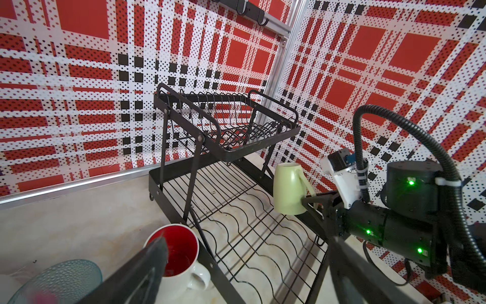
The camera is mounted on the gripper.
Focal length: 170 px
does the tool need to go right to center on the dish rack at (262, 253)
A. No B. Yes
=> B
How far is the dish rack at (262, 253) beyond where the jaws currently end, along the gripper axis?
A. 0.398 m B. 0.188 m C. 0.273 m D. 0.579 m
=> B
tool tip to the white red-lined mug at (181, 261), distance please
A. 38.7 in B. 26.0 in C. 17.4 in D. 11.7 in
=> D
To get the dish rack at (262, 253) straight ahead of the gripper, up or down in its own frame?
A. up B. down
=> B
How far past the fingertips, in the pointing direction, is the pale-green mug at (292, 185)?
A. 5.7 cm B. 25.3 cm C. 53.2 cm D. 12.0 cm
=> B
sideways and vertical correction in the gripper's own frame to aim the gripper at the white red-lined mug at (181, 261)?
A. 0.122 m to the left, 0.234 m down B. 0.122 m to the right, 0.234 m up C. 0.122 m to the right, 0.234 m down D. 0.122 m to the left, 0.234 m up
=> A
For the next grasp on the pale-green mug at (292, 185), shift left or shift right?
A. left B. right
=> B
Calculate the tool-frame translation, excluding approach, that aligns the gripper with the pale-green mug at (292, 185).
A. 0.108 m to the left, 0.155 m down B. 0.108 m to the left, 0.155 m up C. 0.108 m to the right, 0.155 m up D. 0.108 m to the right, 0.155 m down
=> D
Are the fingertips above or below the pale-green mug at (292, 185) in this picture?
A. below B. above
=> A
